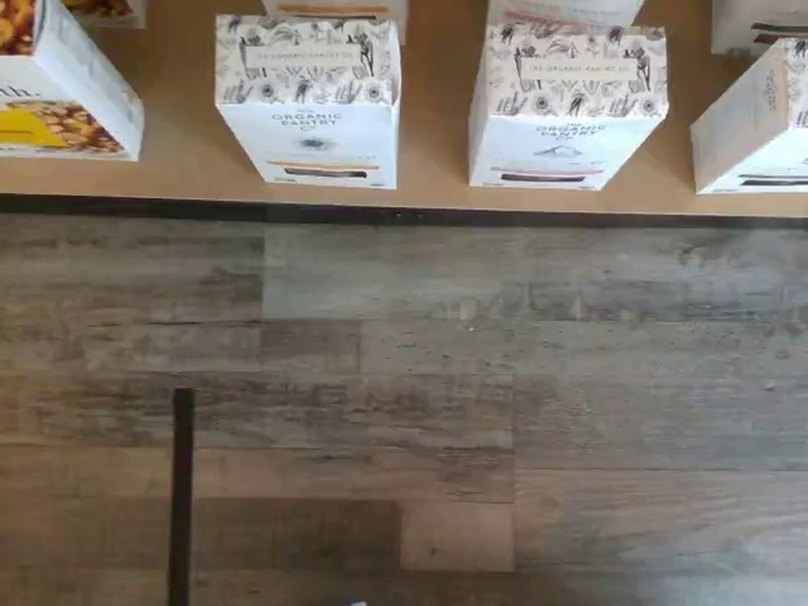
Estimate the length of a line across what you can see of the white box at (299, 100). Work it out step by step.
Real size ≈ 12.2 cm
Opposite edges: (216, 98), (399, 104)
Apparent size = sqrt((399 - 216)^2 + (104 - 98)^2) = 183 px
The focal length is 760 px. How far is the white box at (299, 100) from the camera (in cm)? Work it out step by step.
Distance = focal length * real size / apparent size = 760 * 12.2 / 183 = 50.7 cm
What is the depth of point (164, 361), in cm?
74.1
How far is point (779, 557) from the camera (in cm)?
71.9
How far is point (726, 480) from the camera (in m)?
0.728
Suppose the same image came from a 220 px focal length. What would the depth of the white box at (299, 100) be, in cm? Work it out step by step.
Distance = focal length * real size / apparent size = 220 * 12.2 / 183 = 14.7 cm
